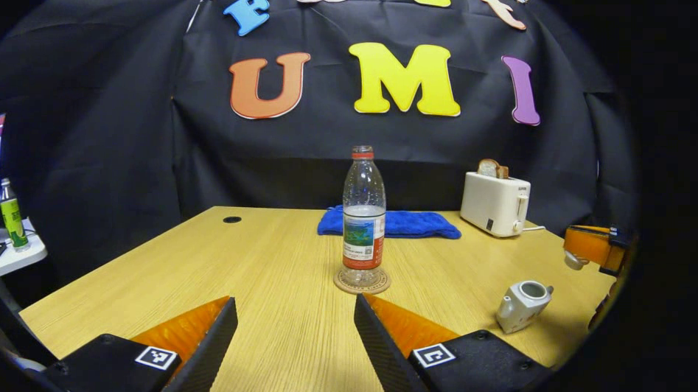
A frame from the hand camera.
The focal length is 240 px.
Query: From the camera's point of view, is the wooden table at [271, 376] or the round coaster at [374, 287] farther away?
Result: the round coaster
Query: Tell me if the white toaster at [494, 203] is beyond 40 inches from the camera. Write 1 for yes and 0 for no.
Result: 0
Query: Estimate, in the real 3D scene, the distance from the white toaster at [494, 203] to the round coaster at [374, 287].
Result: 15.2 inches
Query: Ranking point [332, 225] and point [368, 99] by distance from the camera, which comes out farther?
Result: point [368, 99]
